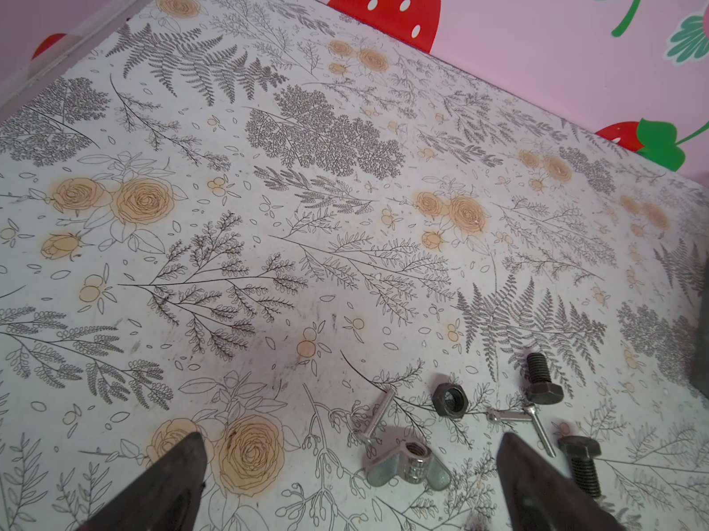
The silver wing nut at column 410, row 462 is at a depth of 6.9 inches.
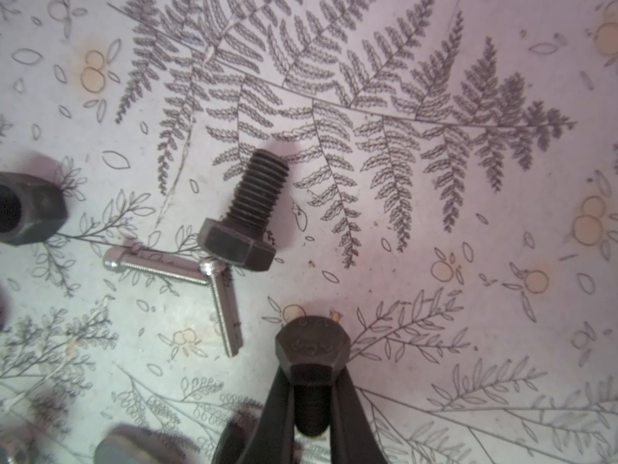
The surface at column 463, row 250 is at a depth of 3.7 inches.
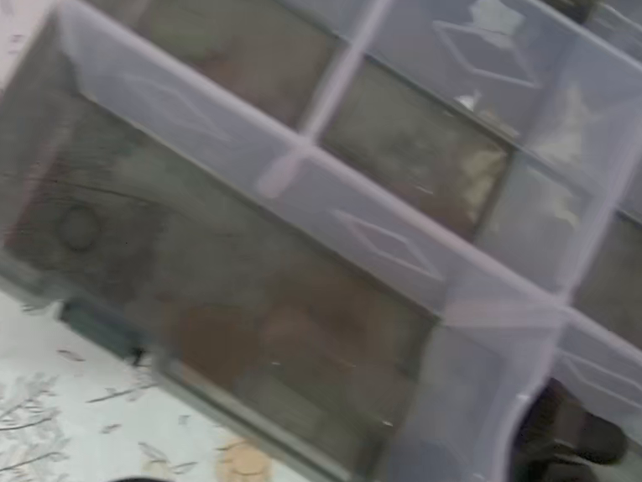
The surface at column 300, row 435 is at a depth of 7.7 inches.
